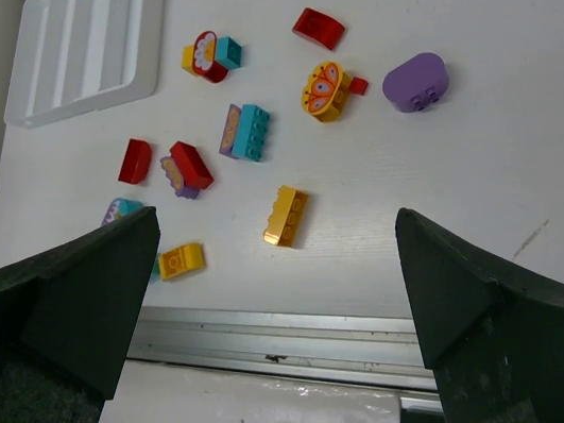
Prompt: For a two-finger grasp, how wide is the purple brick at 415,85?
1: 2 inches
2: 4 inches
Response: 1

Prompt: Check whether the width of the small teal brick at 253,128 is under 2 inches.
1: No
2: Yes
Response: 2

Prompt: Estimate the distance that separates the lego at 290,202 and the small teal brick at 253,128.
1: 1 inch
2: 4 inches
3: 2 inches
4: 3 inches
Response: 2

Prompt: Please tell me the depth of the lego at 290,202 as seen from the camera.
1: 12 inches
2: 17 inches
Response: 2

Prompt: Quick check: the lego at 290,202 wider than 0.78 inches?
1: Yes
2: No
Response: 1

